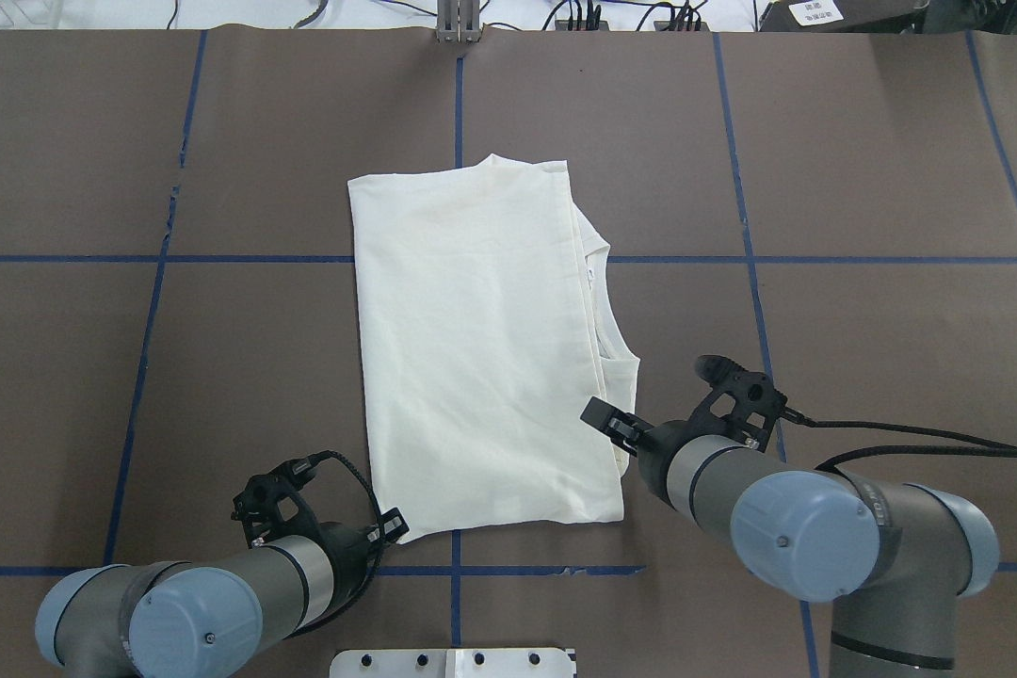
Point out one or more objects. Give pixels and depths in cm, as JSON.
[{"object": "aluminium frame post", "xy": [458, 21], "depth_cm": 99.1}]
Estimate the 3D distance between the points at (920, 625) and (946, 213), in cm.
72.3
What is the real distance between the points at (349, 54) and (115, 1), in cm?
52.1
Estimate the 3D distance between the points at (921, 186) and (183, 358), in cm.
104.4
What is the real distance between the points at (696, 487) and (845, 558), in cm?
11.3
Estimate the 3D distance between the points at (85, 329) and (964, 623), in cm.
111.8
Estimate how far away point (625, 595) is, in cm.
75.0
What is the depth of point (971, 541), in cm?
44.8
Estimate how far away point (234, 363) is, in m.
0.841
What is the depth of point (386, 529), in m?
0.639
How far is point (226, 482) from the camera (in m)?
0.789
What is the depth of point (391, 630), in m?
0.734
